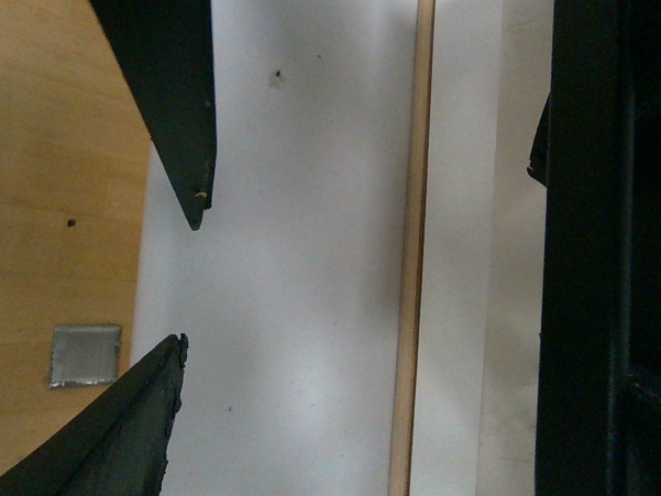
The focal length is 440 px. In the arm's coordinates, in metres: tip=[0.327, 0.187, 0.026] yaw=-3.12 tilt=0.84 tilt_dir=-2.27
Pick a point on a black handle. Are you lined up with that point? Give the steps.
Black handle: at (595, 299)
Going straight down, the gripper lands at: (158, 297)
Error right in the picture ≈ 0.020 m
Error up in the picture ≈ 0.011 m
Picture right, in the arm's axes = (cos(yaw), sin(yaw)) = (cos(-3.12), sin(-3.12)) = (-1.000, -0.022)
Picture up, in the arm's axes = (-sin(yaw), cos(yaw)) = (0.022, -1.000)
Move = error right × picture right + error up × picture up = 0.020 × (-1.000, -0.022) + 0.011 × (0.022, -1.000) = (-0.020, -0.011) m
Target = tip + move = (0.327, 0.187) + (-0.020, -0.011) = (0.307, 0.176) m
Length of the move = √((-0.020)² + (-0.011)²) = 0.023 m
Lined up (within 0.02 m)? 0.023 ≥ 0.02, so no
